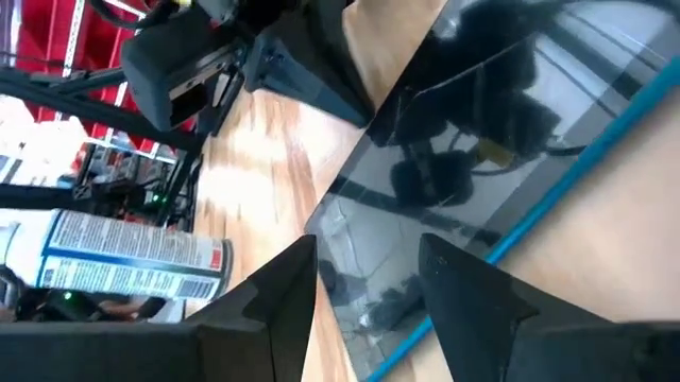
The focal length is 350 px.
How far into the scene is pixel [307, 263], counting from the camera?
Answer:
83 mm
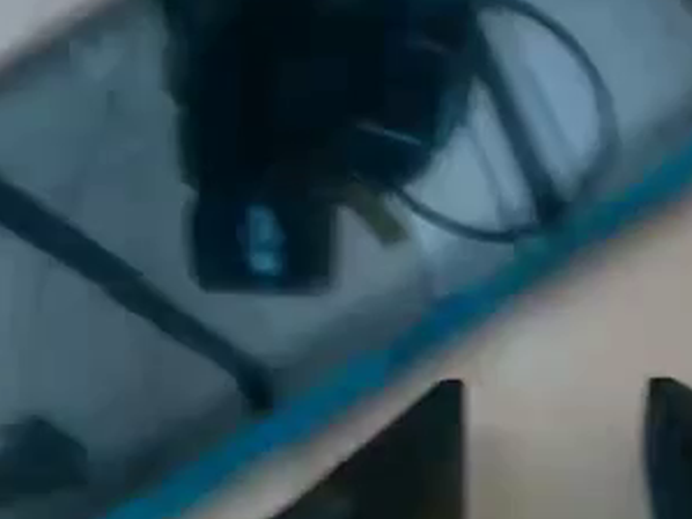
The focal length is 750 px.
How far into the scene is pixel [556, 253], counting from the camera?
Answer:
122 mm
